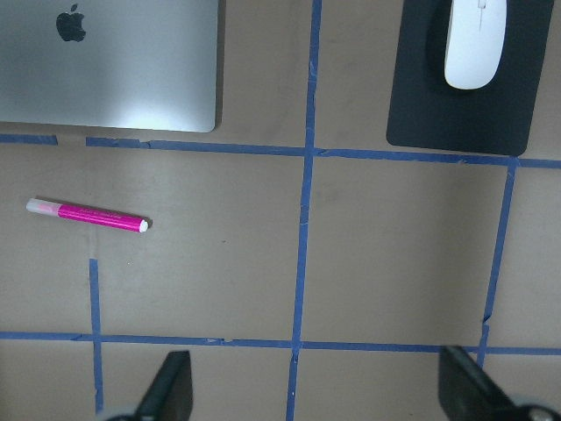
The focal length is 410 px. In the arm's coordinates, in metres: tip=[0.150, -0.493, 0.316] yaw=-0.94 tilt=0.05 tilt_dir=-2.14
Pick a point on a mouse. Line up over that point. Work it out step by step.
Mouse: pixel (475, 44)
Spot straight below the gripper: (288, 223)
Gap right in the image ≈ 0.197 m
Gap up in the image ≈ 0.190 m
Image right, in the arm's axes = (cos(yaw), sin(yaw)) = (cos(-0.94), sin(-0.94)) = (0.590, -0.808)
Image up, in the arm's axes = (-sin(yaw), cos(yaw)) = (0.808, 0.590)
Move = gap right · image right + gap up · image up = 0.197 · (0.590, -0.808) + 0.190 · (0.808, 0.590) = (0.270, -0.047) m
Goal = tip + move = (0.150, -0.493) + (0.270, -0.047) = (0.420, -0.540) m
Length of the move = √(0.270² + (-0.047)²) = 0.274 m
Lined up already (within 0.02 m)? 0.274 ≥ 0.02, so no
